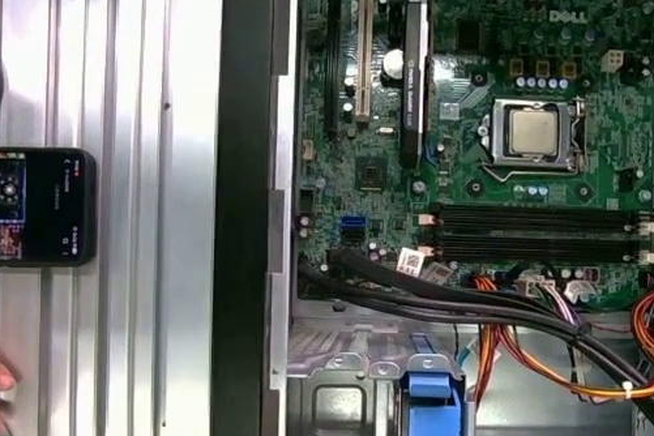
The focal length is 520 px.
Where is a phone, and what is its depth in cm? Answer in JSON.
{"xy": [41, 219], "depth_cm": 34.5}
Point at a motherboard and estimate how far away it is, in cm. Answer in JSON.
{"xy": [478, 84], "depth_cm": 35.4}
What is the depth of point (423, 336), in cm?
32.3
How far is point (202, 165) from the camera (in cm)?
36.6
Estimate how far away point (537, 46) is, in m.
0.36
